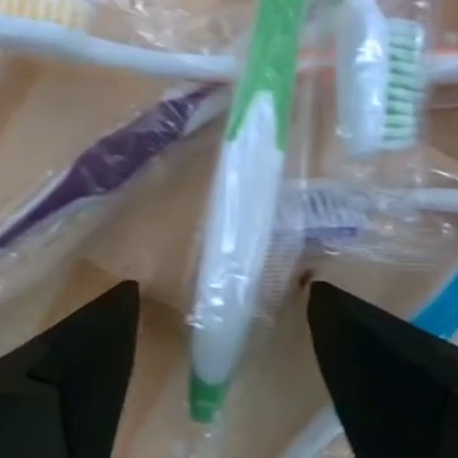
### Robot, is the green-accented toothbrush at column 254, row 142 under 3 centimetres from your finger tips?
no

